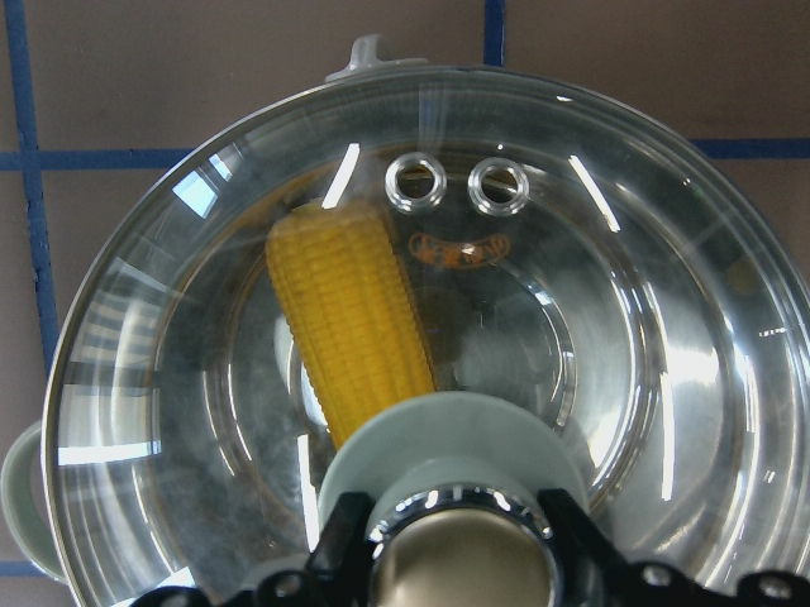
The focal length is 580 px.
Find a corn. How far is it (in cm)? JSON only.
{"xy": [333, 264], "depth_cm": 21.5}
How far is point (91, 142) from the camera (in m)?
0.297
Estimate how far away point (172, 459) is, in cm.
21.6
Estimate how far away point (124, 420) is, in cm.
19.8
